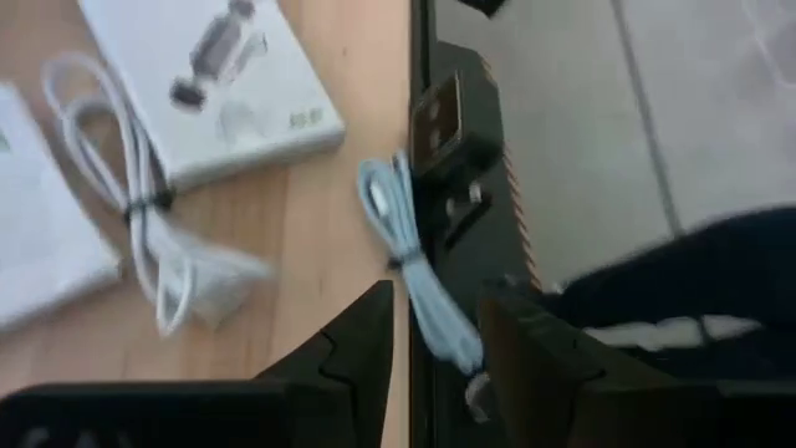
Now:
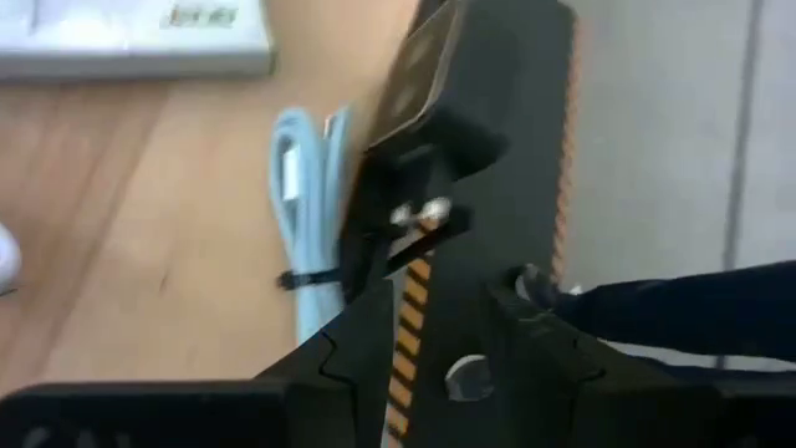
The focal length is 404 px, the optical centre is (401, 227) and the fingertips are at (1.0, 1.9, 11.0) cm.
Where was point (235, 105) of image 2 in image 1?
[328, 168]
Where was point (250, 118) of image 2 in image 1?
[339, 174]
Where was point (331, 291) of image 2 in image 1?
[424, 264]
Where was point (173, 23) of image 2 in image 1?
[293, 124]
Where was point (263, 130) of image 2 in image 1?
[348, 180]
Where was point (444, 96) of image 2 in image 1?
[467, 127]
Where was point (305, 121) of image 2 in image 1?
[381, 165]
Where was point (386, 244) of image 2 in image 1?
[440, 232]
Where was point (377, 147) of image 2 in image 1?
[432, 169]
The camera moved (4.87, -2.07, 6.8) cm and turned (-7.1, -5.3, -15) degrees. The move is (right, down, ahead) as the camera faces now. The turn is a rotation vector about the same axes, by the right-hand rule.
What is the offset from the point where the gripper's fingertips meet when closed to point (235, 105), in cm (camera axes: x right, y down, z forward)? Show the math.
In image 1: (328, 168)
Lens distortion: small
With the camera's turn undone = (328, 168) rotated by (7.1, 5.3, 15) degrees = (389, 105)
Shift in x = 389 − 235 = 154 px
Pixels from centre = 389 − 401 = -12 px
Depth = (focal length × move right − pixels from centre × move ahead) / shift = (404 × 4.87 − (-12) × 6.8) / 154 = (1967.48 − (-81.6)) / 154 = 2049.08 / 154 = 13.3 cm
Right of the camera = (x − centre x) × depth / focal length = (235 − 401) × 13.3 / 404 = -5.5 cm
Down from the camera = (y − centre y) × depth / focal length = (105 − 227) × 13.3 / 404 = -4.0 cm
Offset = (right, down, depth) − fingertips = (-5.5, -4.0, 13.3) − (1.0, 1.9, 11.0) = (-6.5, -5.9, 2.3) cm
Is that point where the fingertips would close? no
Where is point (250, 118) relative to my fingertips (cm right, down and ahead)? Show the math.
In image 1: (339, 174)
Lens distortion: small
With the camera's turn undone = (339, 174) rotated by (7.1, 5.3, 15) degrees = (398, 113)
Shift in x = 398 − 250 = 148 px
Pixels from centre = 398 − 401 = -3 px
Depth = (focal length × move right − pixels from centre × move ahead) / shift = (404 × 4.87 − (-3) × 6.8) / 148 = (1967.48 − (-20.4)) / 148 = 1987.88 / 148 = 13.4 cm
Right of the camera = (x − centre x) × depth / focal length = (250 − 401) × 13.4 / 404 = -5.0 cm
Down from the camera = (y − centre y) × depth / focal length = (118 − 227) × 13.4 / 404 = -3.6 cm
Offset = (right, down, depth) − fingertips = (-5.0, -3.6, 13.4) − (1.0, 1.9, 11.0) = (-6.0, -5.5, 2.4) cm
Is that point where the fingertips would close? no
